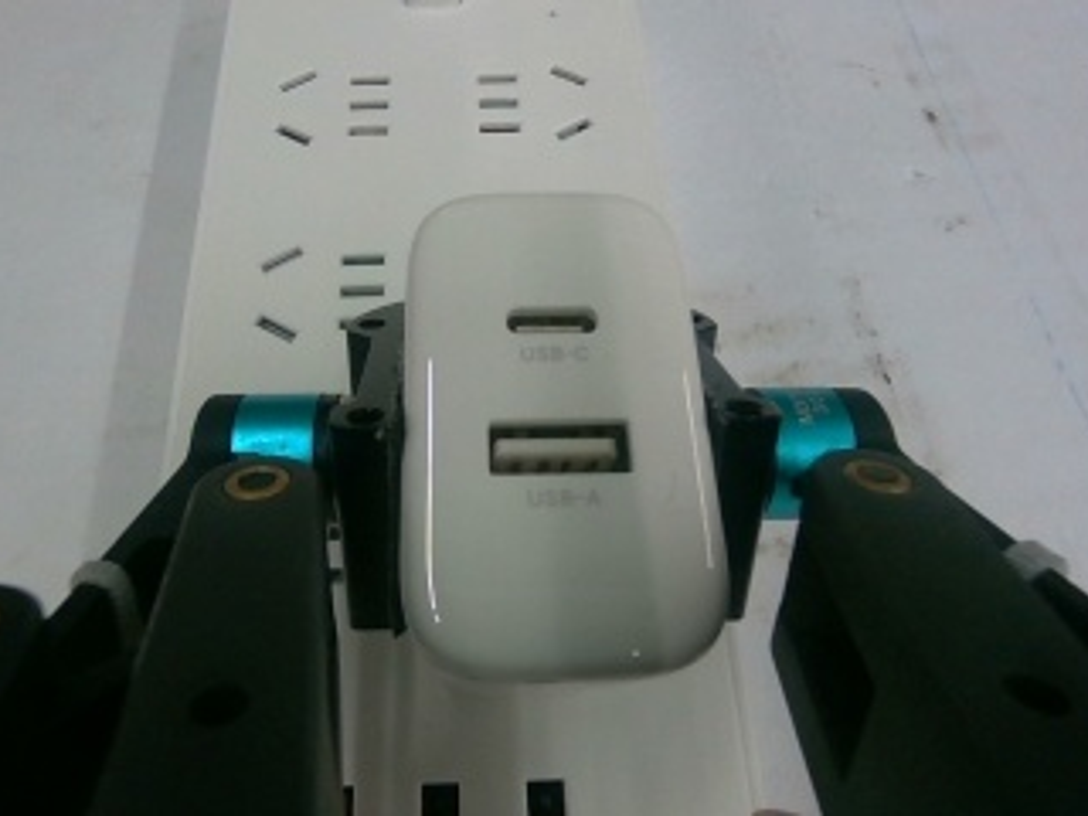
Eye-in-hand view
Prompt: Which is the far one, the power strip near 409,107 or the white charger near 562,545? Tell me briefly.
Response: The power strip is further.

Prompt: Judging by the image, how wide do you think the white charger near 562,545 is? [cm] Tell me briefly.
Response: Roughly 3.4 cm.

